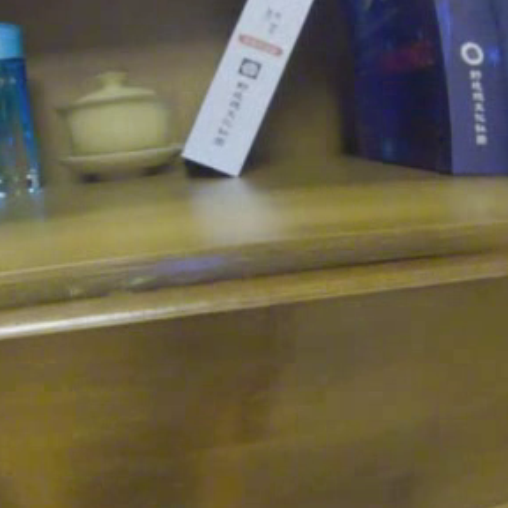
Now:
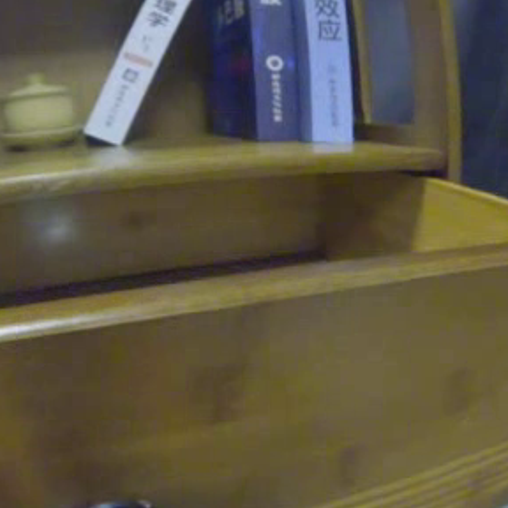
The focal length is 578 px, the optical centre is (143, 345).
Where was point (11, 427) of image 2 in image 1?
moved
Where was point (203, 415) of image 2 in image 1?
moved
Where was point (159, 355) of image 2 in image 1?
moved
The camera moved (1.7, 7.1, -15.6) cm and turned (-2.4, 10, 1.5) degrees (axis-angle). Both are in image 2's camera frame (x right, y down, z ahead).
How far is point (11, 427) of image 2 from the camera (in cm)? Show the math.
Match in image 1: it moved, so can't triangulate
Estimated depth ~ 13.5 cm
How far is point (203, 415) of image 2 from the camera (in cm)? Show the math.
Match in image 1: it moved, so can't triangulate
Estimated depth ~ 14.6 cm
